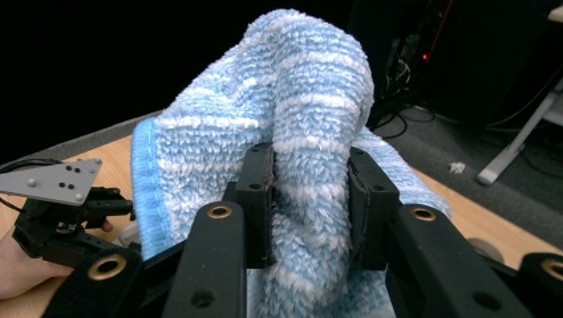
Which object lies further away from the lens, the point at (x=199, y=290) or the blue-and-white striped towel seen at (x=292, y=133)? The blue-and-white striped towel seen at (x=292, y=133) is deeper.
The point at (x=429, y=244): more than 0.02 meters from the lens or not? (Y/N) Y
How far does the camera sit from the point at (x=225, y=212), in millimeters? It's 74 millimeters away.
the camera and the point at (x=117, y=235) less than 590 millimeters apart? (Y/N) Y
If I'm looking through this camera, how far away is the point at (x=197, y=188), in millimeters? About 108 millimeters.
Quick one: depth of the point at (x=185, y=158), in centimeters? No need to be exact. Approximately 11 centimeters.
